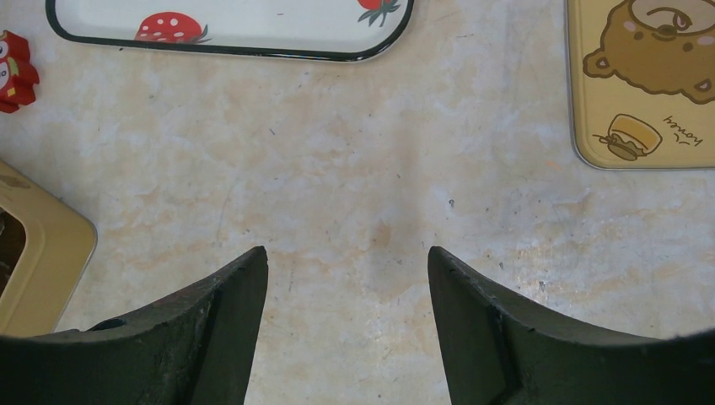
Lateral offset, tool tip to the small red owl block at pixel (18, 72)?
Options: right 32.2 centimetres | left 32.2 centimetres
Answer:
left 32.2 centimetres
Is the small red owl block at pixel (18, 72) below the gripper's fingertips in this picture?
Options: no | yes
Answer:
no
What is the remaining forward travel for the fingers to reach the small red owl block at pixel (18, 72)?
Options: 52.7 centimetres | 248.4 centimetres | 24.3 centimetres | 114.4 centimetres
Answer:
24.3 centimetres
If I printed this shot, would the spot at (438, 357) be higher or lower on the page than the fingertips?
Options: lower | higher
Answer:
lower
